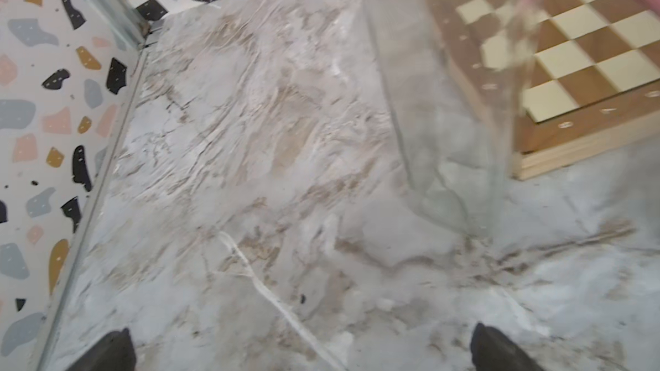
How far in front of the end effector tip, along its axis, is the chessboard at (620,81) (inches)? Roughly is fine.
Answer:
6
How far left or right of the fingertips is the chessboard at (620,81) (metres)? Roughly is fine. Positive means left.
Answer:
-0.20
